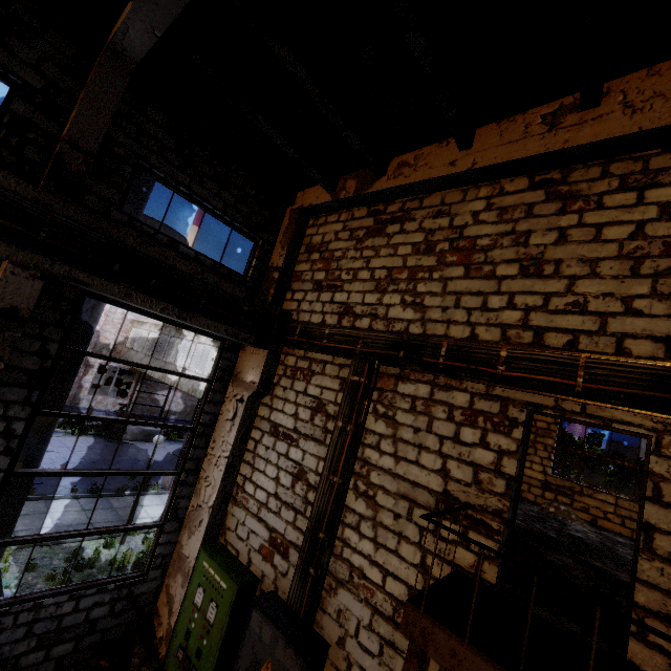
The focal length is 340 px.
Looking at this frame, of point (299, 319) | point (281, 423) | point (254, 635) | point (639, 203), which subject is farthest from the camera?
point (299, 319)

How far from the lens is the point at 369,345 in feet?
20.1

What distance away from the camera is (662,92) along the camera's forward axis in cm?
415

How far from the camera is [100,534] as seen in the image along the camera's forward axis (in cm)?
620

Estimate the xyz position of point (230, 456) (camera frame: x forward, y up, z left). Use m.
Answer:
(7.15, -2.58, 2.25)

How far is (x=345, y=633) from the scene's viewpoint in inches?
194

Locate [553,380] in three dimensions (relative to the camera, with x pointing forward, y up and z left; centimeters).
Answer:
(421, -56, -273)

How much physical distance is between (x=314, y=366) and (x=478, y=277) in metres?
3.52

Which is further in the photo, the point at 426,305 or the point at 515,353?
the point at 426,305

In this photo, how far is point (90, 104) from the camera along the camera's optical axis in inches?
199

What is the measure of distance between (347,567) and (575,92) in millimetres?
7827

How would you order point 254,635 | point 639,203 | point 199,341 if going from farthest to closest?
point 199,341 → point 254,635 → point 639,203

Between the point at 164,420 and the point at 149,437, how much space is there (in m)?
1.89

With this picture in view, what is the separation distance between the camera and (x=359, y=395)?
5.93m

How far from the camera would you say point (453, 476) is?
184 inches

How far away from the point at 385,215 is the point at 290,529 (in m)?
6.36

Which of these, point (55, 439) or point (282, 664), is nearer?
point (282, 664)

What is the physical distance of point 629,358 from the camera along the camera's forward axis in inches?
153

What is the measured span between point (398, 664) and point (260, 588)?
2784 mm

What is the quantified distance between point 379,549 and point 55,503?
13.0 meters

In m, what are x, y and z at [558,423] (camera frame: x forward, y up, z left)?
(11.77, -3.07, -7.81)

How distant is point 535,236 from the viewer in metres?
4.97

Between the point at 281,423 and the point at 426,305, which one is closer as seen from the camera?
the point at 426,305
